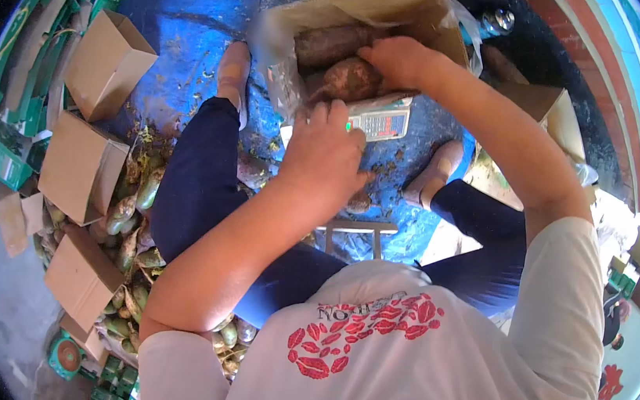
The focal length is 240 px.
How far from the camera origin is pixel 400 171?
0.667 metres

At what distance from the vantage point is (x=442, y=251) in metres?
0.769

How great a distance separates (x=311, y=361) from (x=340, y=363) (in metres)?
0.028

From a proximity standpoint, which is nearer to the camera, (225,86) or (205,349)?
(205,349)

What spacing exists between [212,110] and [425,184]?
53.6cm

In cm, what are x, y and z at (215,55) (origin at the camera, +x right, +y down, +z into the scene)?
(-28.2, -38.6, 51.7)

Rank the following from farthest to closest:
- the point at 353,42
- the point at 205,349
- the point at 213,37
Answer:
the point at 213,37
the point at 353,42
the point at 205,349

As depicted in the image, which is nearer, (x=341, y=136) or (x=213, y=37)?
(x=341, y=136)

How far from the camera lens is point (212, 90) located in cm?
56.1

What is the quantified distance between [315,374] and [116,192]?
0.731 metres

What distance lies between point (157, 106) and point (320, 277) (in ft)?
2.117

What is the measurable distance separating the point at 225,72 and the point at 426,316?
62.2 cm

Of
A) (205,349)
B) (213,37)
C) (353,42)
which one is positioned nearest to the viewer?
(205,349)

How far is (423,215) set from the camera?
711 millimetres

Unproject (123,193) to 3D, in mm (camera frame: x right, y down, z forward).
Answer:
(-598, -23, 551)

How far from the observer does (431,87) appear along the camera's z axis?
0.224m

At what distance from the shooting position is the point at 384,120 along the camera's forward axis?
562 mm

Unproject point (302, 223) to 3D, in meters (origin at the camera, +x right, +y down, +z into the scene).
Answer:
(-0.015, 0.019, 0.199)

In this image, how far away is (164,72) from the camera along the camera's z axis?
1.694 ft

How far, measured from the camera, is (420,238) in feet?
2.443

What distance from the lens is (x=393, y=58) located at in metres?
0.245

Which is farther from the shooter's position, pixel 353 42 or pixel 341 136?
pixel 353 42

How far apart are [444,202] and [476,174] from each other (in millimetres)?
216
